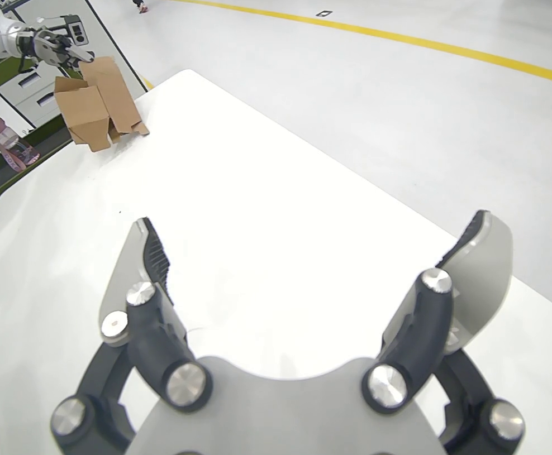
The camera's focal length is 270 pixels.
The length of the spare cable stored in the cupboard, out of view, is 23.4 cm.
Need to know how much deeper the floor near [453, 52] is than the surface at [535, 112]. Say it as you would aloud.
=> three hundred sixty millimetres
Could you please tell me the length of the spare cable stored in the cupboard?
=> The spare cable is 23.4 cm long.
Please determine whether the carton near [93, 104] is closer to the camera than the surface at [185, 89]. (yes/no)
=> yes
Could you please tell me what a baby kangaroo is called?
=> A baby kangaroo is called a joey.
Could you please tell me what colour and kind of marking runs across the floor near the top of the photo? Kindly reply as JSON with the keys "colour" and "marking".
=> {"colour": "yellow", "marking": "line"}
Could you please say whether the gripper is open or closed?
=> It is open
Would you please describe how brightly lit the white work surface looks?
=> Very bright, almost overexposed
